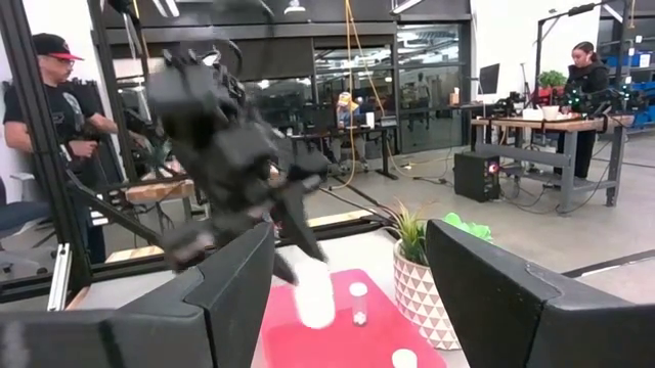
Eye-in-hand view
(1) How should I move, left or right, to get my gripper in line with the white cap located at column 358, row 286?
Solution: Right
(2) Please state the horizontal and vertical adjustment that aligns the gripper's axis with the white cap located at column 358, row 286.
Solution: 4.1 cm to the right and 28.2 cm down
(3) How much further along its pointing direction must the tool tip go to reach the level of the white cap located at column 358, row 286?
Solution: 33.2 cm
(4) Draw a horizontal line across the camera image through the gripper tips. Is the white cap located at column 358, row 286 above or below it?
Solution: Below
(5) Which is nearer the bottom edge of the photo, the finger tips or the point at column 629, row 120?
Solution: The finger tips
